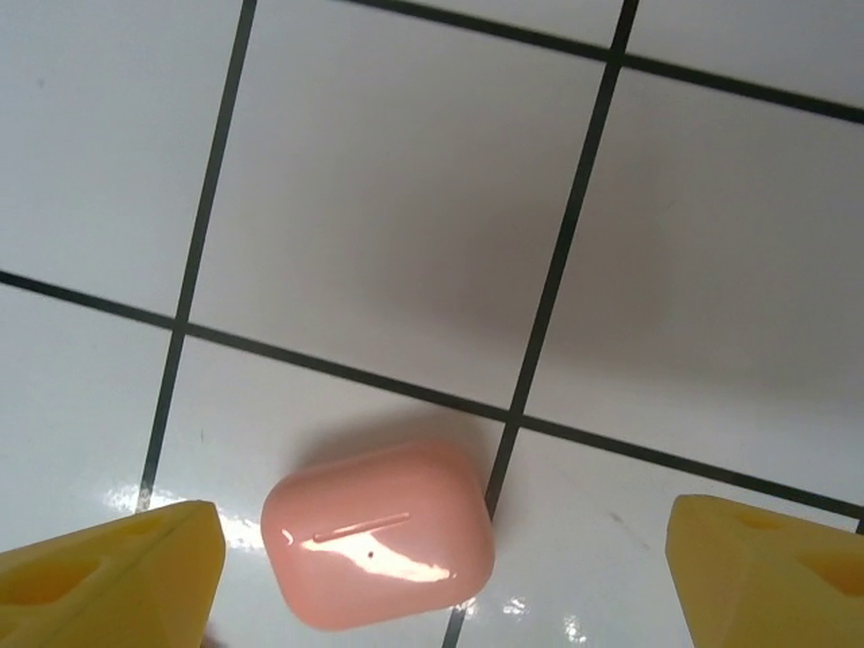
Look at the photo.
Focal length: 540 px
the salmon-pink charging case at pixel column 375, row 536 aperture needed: 5.8 centimetres
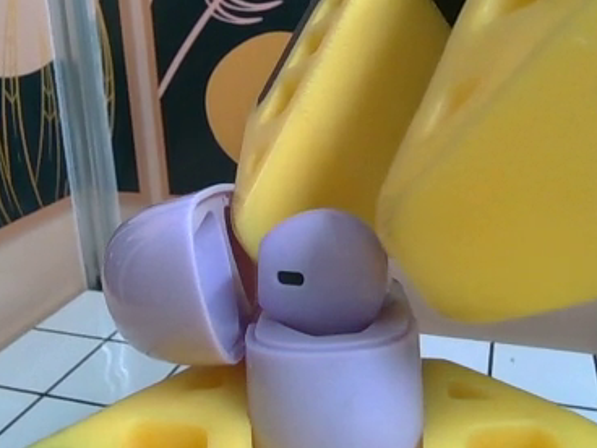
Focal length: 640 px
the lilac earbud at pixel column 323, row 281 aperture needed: 1.5 centimetres
